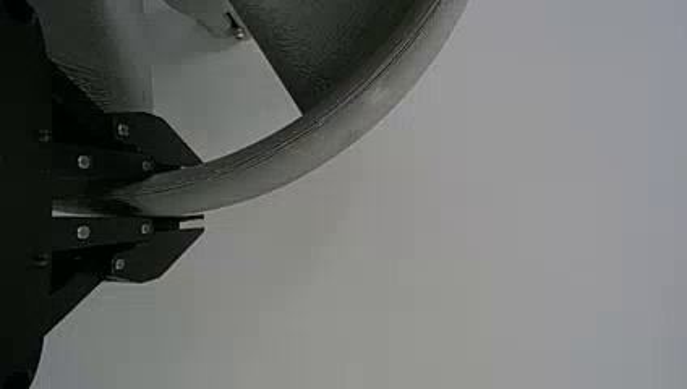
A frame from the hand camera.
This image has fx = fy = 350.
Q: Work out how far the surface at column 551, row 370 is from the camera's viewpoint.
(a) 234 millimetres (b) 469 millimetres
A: a
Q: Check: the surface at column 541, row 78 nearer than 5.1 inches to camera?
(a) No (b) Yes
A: a
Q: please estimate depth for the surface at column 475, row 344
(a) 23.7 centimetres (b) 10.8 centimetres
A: a
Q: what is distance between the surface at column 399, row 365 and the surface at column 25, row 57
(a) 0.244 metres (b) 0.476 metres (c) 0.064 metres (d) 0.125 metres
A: a
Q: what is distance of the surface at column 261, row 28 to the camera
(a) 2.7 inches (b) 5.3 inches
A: b
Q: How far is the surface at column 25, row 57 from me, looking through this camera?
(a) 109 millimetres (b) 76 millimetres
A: b
